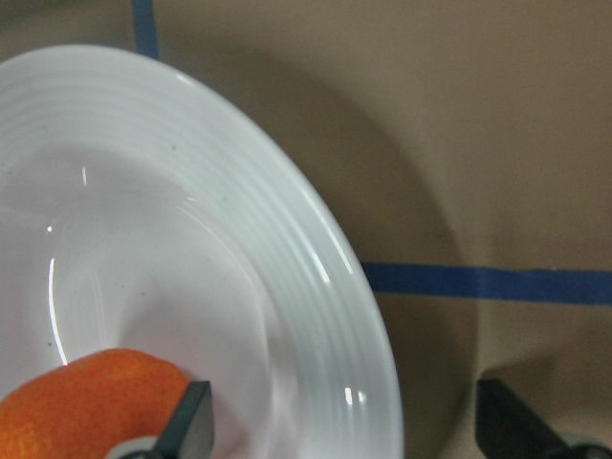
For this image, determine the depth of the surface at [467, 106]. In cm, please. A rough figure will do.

13 cm

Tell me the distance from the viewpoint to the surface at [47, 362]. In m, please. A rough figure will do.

0.20 m

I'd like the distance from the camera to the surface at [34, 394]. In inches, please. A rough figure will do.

6 in

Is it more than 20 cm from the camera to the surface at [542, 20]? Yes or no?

no

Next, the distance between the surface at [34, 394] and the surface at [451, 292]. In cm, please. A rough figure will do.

14 cm

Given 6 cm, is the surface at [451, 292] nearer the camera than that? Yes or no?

no

